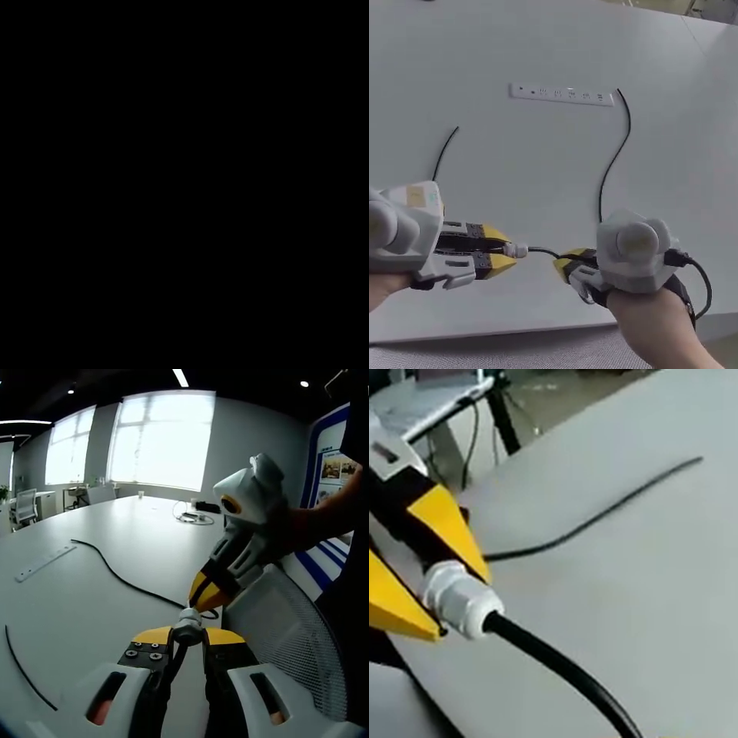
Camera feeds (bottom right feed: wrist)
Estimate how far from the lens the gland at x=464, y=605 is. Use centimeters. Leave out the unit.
10.8
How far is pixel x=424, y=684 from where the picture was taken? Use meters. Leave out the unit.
0.315
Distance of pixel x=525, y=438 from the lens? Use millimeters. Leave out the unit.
2447
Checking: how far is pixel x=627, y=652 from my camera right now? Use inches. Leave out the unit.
10.8
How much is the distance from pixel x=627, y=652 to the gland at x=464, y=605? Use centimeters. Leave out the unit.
19.9
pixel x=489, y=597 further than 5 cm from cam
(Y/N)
Y
